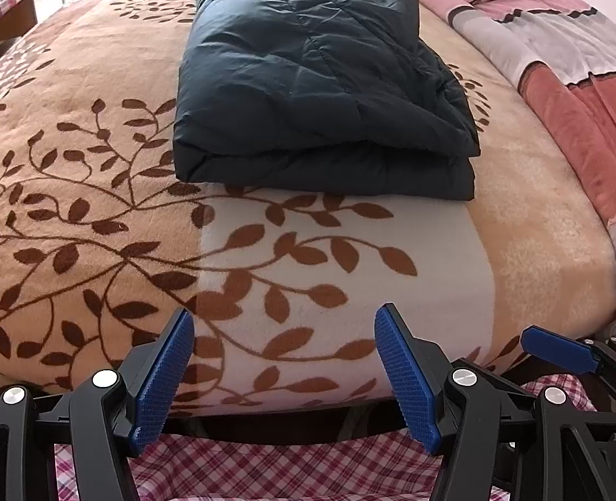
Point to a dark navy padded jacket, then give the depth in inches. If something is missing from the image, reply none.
x=317, y=81, 8.6 inches
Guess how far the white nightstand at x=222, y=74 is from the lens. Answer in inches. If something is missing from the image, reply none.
none
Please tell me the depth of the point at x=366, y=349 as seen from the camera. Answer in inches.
9.7
